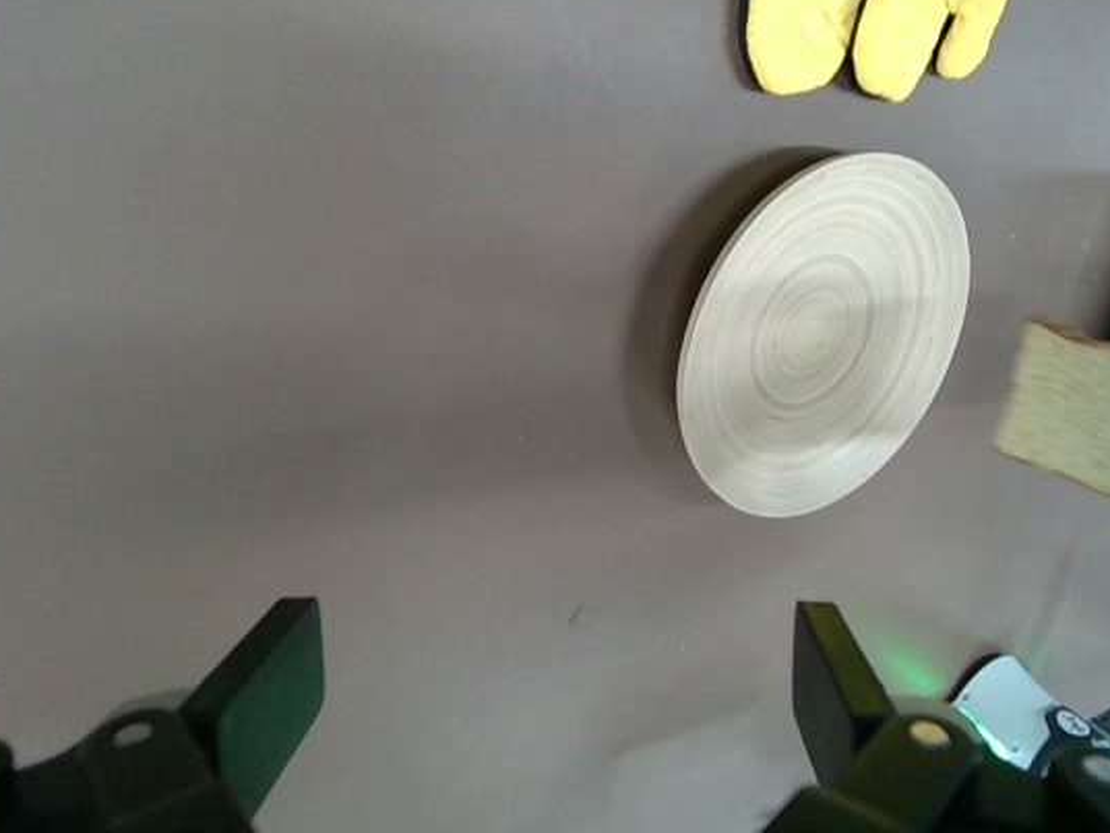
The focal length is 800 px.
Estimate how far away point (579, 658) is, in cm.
65.9
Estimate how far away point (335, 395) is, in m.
0.474
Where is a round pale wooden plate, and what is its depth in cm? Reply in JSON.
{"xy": [829, 311], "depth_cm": 64.0}
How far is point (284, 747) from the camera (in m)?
0.134
